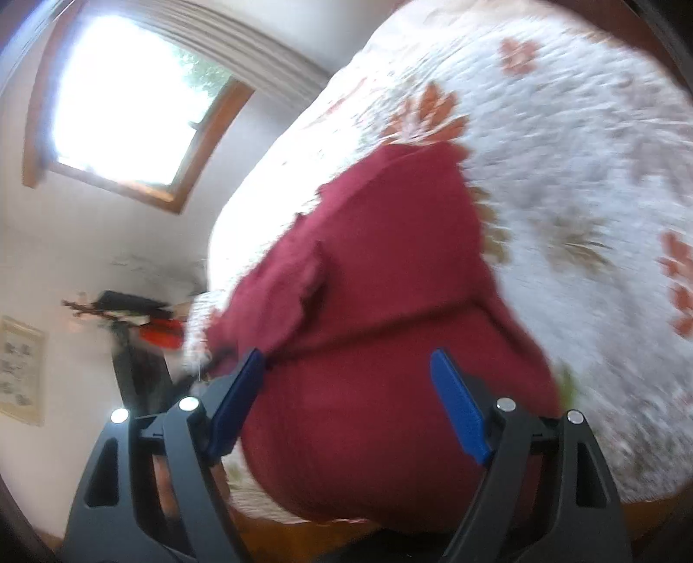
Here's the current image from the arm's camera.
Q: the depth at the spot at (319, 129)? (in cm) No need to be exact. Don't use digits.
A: Eighty-nine centimetres
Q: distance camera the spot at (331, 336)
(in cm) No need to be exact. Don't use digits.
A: Twenty-six centimetres
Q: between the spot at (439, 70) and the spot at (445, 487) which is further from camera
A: The spot at (439, 70)
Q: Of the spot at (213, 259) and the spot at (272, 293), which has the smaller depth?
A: The spot at (272, 293)
